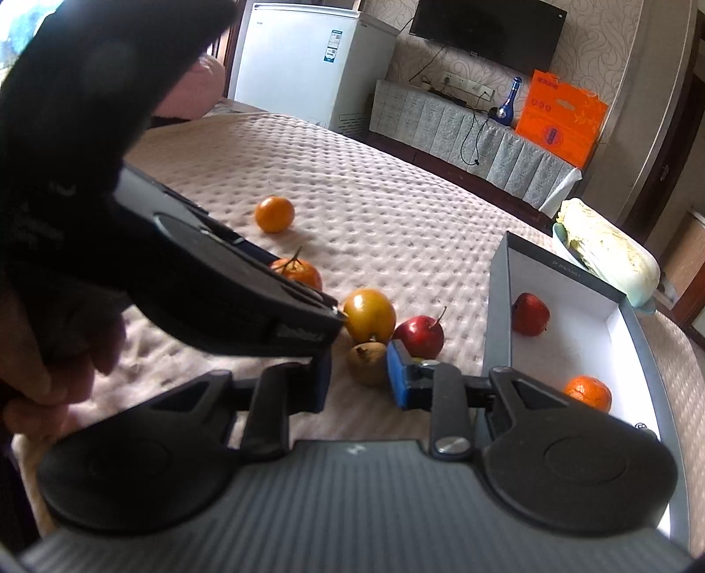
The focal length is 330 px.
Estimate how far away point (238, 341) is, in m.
0.081
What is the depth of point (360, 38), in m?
1.466
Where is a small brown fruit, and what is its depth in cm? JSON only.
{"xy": [367, 364], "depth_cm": 17.2}
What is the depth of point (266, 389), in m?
0.077
